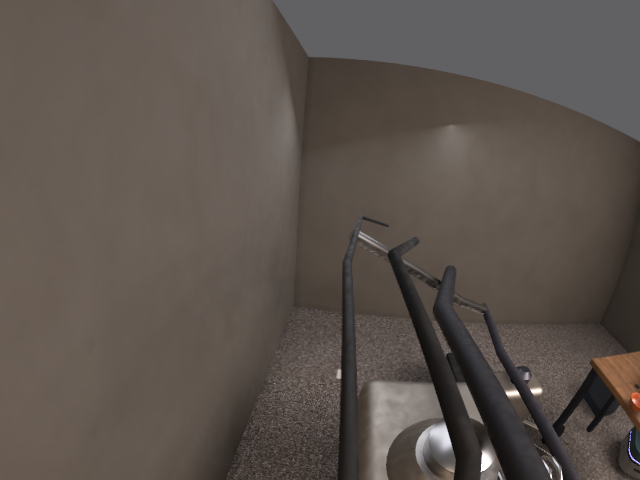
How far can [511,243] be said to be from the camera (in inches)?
98.36

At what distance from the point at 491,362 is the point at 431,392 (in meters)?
1.818

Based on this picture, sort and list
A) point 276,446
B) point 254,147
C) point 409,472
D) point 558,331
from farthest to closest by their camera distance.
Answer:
point 558,331
point 276,446
point 254,147
point 409,472

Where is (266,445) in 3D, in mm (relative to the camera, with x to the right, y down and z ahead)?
(-318, 1223, 1449)

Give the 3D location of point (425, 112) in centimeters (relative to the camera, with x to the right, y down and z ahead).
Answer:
(89.7, -108.5, 225.0)

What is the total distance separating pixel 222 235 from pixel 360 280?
1925 mm

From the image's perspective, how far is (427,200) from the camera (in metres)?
2.492

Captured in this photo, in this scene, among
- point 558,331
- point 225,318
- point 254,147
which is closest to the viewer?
point 225,318

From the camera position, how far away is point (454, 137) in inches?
89.81

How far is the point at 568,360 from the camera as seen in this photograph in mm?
2077

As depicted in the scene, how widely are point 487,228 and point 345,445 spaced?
2795 mm

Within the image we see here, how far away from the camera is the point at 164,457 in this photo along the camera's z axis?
671 mm

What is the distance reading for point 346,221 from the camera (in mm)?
2649

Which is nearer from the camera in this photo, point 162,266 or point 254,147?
point 162,266

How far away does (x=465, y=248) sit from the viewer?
2.581 meters

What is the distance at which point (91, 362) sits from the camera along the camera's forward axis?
17.43 inches

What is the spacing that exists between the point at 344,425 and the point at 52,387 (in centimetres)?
52.7

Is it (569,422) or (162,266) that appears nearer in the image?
(162,266)

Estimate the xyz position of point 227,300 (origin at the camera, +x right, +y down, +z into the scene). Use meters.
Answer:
(-0.396, 0.259, 1.208)

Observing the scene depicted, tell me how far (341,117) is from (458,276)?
1.855 meters

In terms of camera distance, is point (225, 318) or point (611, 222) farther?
point (611, 222)

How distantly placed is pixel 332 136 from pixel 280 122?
81.9 centimetres

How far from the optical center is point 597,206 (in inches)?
87.04
